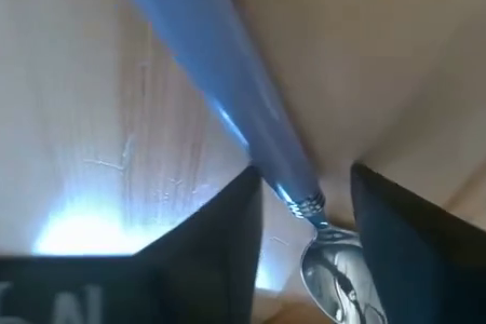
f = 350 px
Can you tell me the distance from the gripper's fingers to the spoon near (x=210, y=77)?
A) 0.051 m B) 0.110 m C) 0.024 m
A

